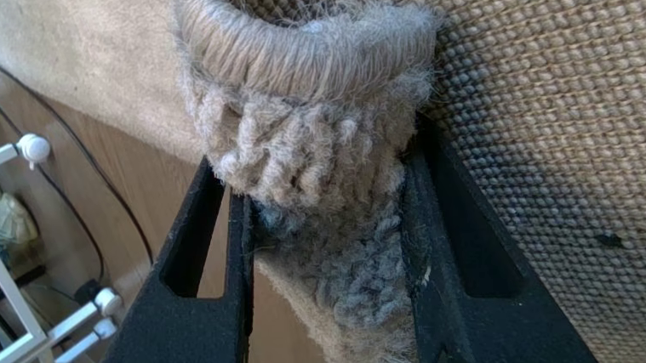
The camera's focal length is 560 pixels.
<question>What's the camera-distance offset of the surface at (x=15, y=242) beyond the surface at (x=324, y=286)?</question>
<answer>46.7 inches</answer>
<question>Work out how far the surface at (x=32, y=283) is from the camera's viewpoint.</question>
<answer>57.7 inches</answer>
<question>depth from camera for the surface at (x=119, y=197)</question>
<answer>31.3 inches</answer>
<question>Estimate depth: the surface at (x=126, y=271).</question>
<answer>38.8 inches</answer>
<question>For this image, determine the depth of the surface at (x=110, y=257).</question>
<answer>39.0 inches</answer>
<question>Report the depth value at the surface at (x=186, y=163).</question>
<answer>23.5 inches</answer>
